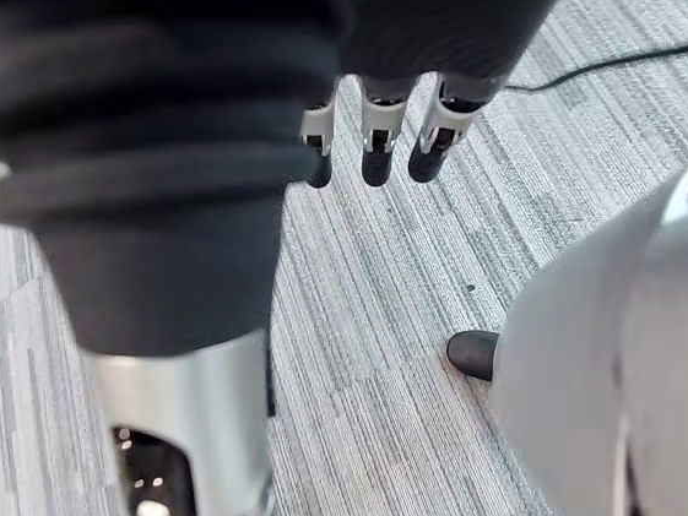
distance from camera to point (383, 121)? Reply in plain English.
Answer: About 162 mm from the camera.
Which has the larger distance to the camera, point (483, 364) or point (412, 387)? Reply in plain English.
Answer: The farther one is point (412, 387).
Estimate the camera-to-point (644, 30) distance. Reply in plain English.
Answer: Around 564 mm.
